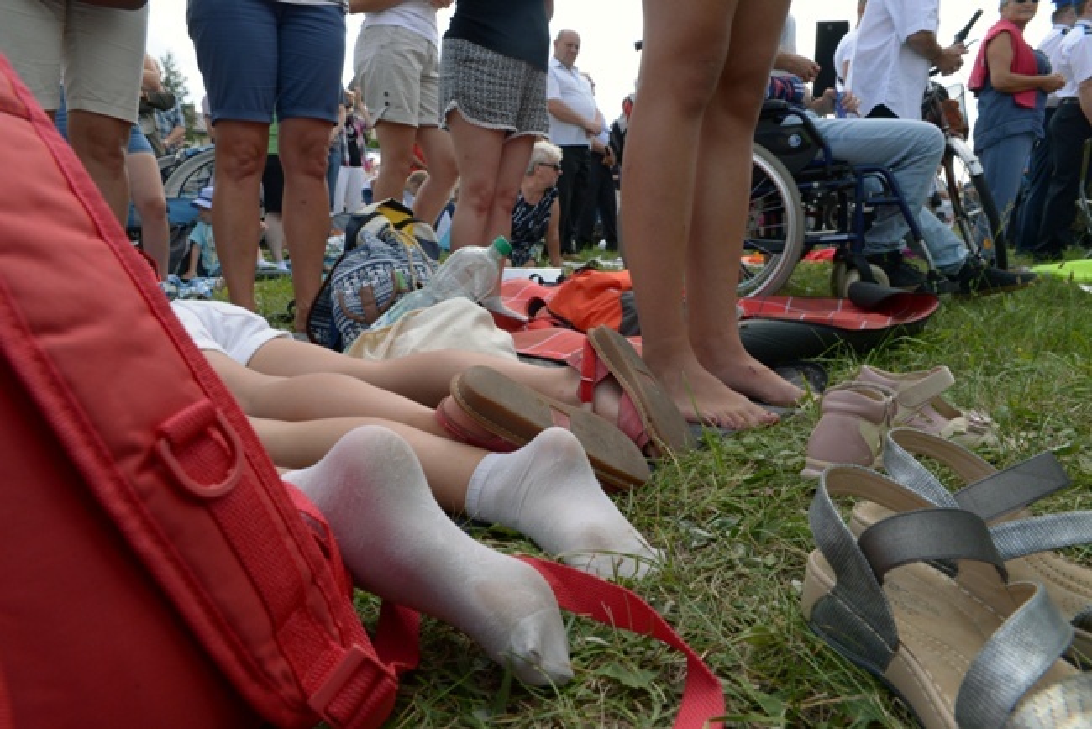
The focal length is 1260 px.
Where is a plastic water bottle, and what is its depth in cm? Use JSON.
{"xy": [456, 279], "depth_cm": 201.8}
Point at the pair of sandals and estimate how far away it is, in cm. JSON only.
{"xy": [535, 414], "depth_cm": 128.4}
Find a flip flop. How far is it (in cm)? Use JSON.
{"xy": [531, 415], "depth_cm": 127.4}
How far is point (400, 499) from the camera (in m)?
1.00
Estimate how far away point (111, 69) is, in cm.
199.0
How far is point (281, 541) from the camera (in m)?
0.89
